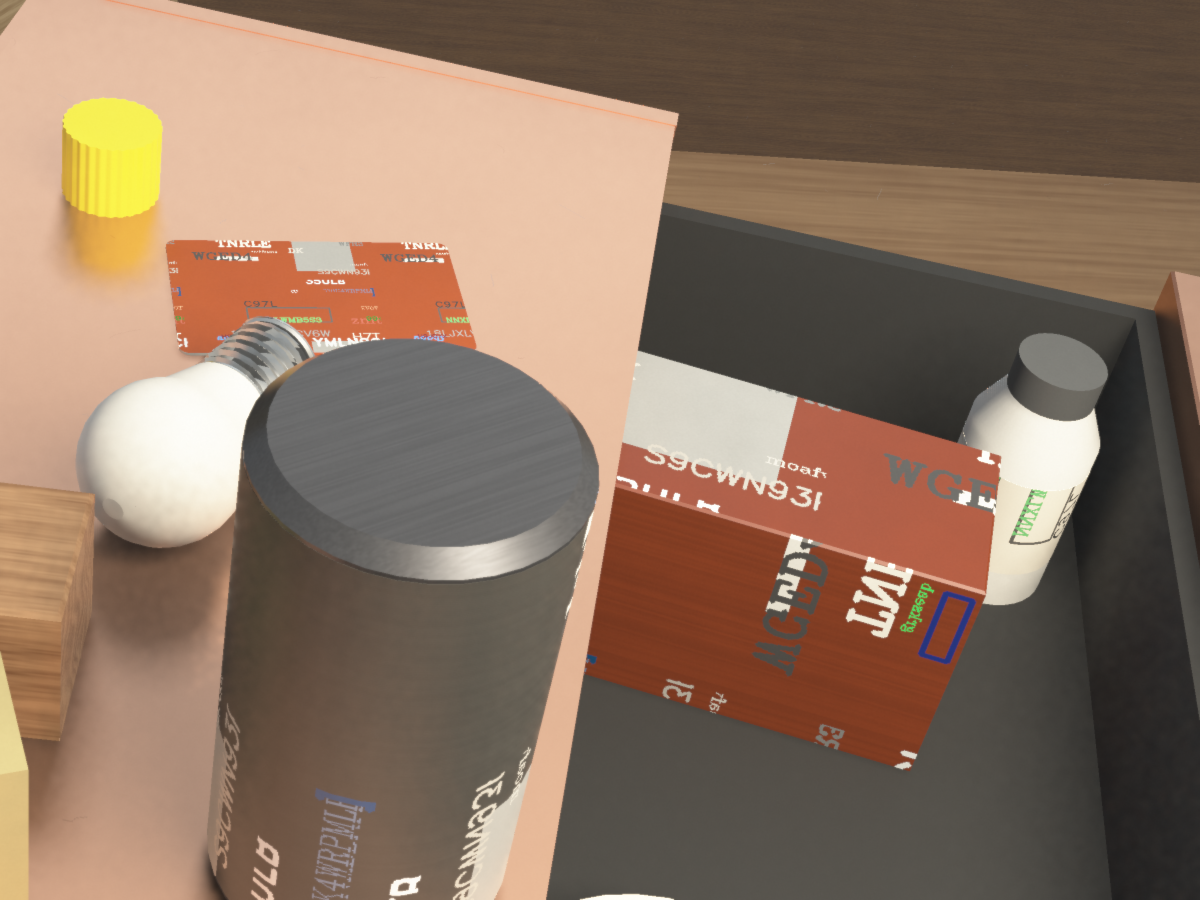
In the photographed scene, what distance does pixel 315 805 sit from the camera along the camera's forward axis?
38.6 centimetres

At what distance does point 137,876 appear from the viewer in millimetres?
429

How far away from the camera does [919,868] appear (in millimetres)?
602

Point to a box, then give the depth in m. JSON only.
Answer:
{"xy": [789, 561], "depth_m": 0.589}

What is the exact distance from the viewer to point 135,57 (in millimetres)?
674

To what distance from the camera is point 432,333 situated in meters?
0.589

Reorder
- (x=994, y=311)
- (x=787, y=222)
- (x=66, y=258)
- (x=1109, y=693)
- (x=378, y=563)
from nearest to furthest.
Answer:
1. (x=378, y=563)
2. (x=66, y=258)
3. (x=1109, y=693)
4. (x=994, y=311)
5. (x=787, y=222)

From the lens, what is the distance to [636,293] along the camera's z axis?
62.4cm

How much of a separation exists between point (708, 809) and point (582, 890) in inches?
2.05

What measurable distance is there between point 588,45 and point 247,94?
2369 millimetres

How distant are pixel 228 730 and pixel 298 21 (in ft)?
8.538

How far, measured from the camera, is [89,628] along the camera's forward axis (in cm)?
47.9

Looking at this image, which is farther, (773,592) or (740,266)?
(740,266)

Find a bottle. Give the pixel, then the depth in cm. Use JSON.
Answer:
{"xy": [1036, 454], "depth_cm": 65.7}

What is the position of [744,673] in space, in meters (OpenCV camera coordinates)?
(0.045, 0.069, 0.621)

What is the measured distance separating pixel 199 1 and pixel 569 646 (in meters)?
2.536

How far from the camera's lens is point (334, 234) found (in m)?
0.618

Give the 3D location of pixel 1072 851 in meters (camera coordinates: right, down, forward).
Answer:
(0.146, 0.124, 0.619)

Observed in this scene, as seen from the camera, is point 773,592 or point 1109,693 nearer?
point 773,592
